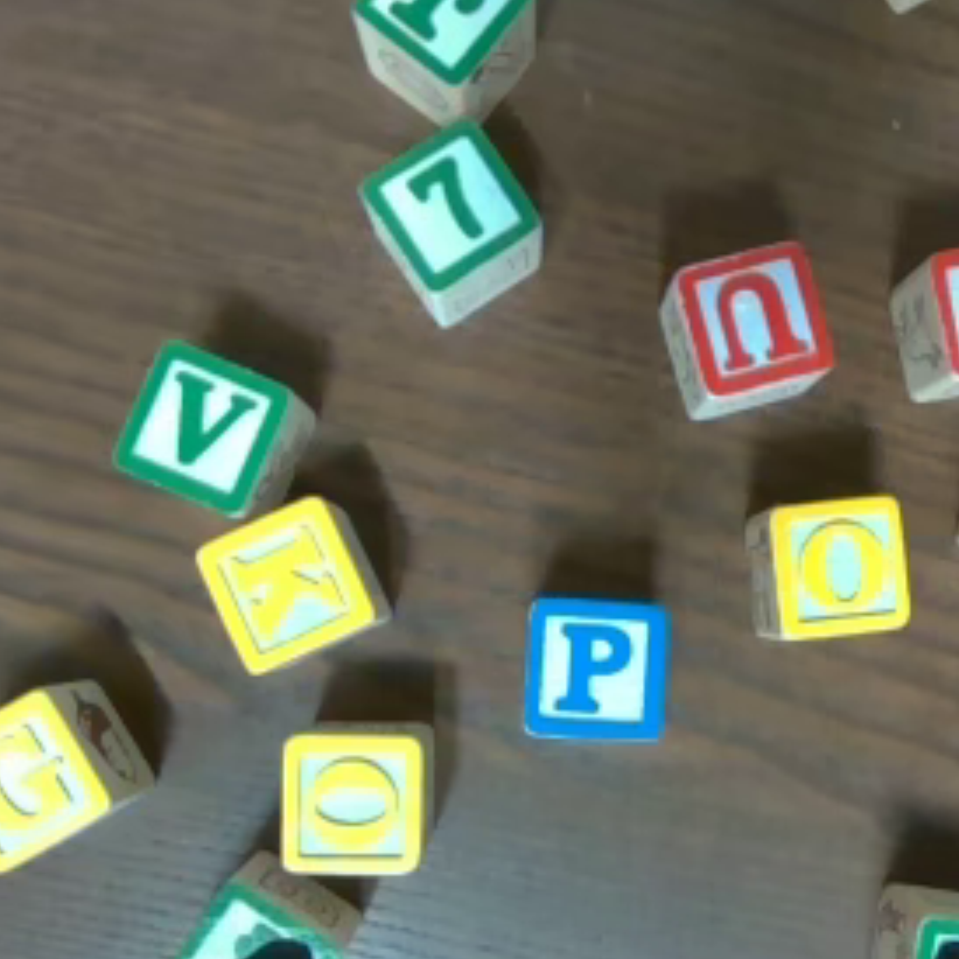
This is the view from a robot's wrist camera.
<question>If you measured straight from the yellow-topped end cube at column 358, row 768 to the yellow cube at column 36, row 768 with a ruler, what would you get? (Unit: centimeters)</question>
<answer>They're about 6.8 centimeters apart.</answer>
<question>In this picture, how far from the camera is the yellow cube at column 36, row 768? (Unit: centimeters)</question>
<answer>Somewhere near 24.0 centimeters.</answer>
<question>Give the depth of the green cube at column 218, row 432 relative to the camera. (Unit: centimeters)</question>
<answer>Looks like 24.3 centimeters.</answer>
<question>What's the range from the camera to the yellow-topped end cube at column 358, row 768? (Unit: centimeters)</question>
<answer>Approximately 24.5 centimeters.</answer>
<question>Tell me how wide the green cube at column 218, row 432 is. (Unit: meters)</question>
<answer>Close to 0.035 meters.</answer>
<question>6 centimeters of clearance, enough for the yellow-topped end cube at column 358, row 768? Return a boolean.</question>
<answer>True</answer>
